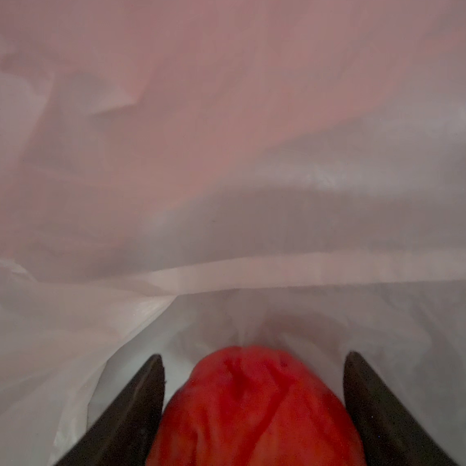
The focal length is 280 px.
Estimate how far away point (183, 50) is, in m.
0.163
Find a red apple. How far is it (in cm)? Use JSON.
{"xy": [253, 412], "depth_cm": 7.4}
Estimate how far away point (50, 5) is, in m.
0.212
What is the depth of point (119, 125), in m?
0.174
